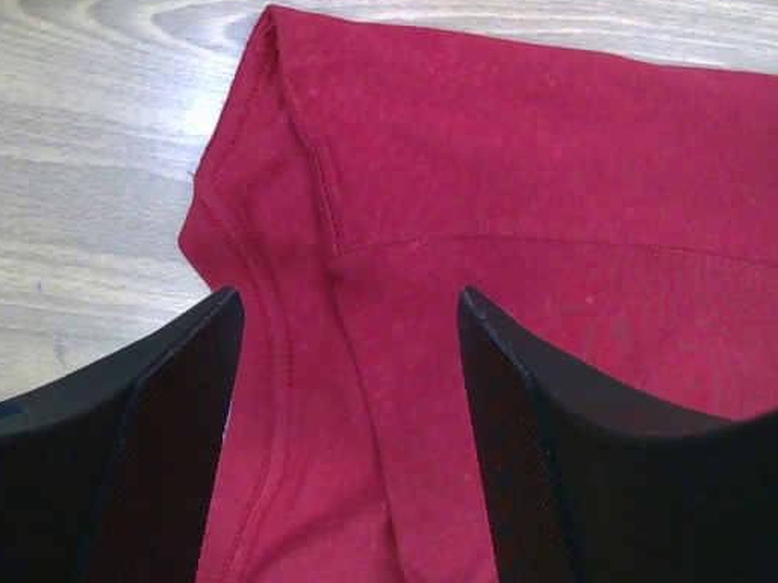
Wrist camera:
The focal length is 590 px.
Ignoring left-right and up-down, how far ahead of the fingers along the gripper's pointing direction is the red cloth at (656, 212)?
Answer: 65 mm
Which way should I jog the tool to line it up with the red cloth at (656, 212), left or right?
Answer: Right
